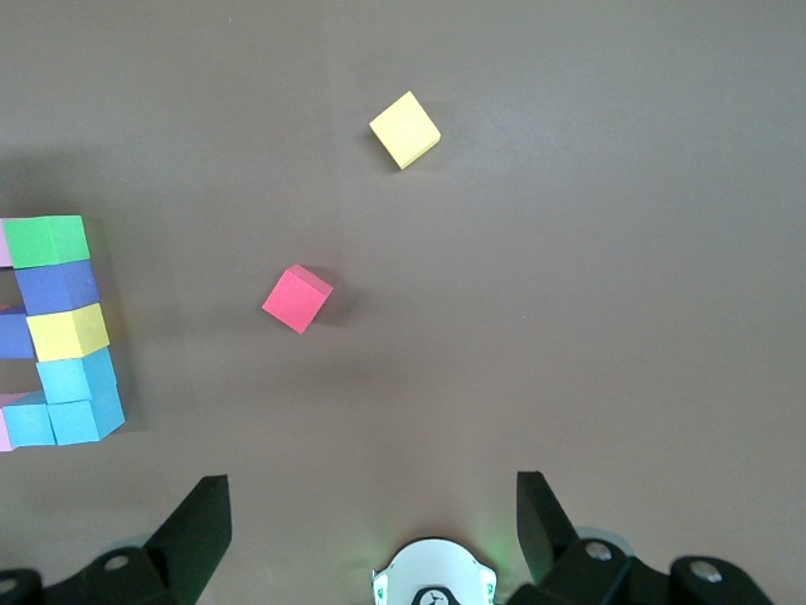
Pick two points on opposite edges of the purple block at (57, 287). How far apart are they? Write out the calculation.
Actual size ≈ 5.9 cm
Opposite edges: (54, 265), (61, 311)
Apparent size = √((61 − 54)² + (311 − 265)²) = 47 px
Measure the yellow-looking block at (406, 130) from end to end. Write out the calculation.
Actual size ≈ 6.5 cm
Opposite edges: (389, 107), (423, 153)
Apparent size = √((423 − 389)² + (153 − 107)²) = 57 px
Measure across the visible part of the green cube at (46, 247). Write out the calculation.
Actual size ≈ 5.9 cm
Opposite edges: (43, 217), (48, 265)
Apparent size = √((48 − 43)² + (265 − 217)²) = 48 px
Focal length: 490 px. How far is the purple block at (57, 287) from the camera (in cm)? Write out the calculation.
Depth = focal length × actual size / apparent size = 490 × 5.9 / 47 = 61.5 cm
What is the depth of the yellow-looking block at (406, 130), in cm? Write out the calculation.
Depth = focal length × actual size / apparent size = 490 × 6.5 / 57 = 55.9 cm
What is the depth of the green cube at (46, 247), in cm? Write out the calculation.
Depth = focal length × actual size / apparent size = 490 × 5.9 / 48 = 60.2 cm
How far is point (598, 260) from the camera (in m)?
0.65
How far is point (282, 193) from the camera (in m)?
0.64
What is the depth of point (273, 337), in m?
0.68
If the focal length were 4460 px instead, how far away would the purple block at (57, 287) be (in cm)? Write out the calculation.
Depth = focal length × actual size / apparent size = 4460 × 5.9 / 47 = 559.9 cm
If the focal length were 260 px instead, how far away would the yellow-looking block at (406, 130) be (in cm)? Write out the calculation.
Depth = focal length × actual size / apparent size = 260 × 6.5 / 57 = 29.6 cm
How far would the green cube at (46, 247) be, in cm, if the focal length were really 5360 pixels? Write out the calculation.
Depth = focal length × actual size / apparent size = 5360 × 5.9 / 48 = 658.8 cm
